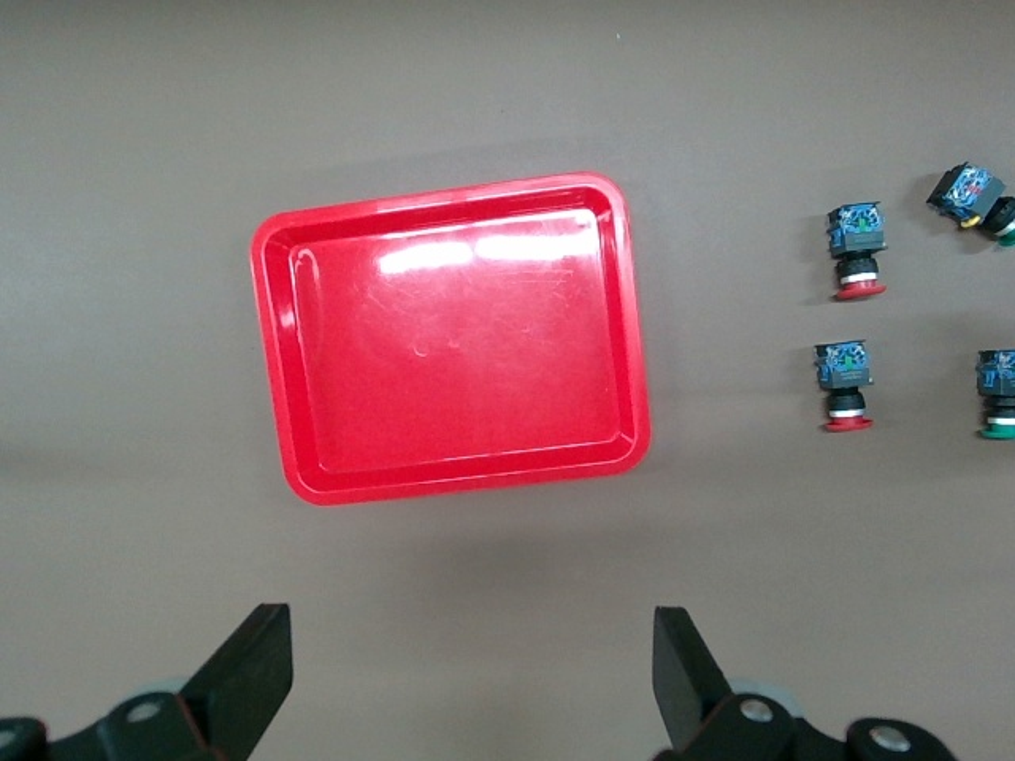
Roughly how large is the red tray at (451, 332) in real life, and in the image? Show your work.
Physical size ≈ 33.1 cm
Edges: (266, 361), (638, 319)
Size in the image = √((638 − 266)² + (361 − 319)²) = 374 px
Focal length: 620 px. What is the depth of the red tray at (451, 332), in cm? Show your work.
Depth = focal length × physical size ÷ size in the image = 620 × 33.1 ÷ 374 = 54.9 cm
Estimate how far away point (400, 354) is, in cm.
57.1
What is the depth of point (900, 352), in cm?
55.5
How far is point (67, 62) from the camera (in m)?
0.558
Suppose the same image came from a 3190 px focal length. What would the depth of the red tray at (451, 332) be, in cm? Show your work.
Depth = focal length × physical size ÷ size in the image = 3190 × 33.1 ÷ 374 = 282.3 cm
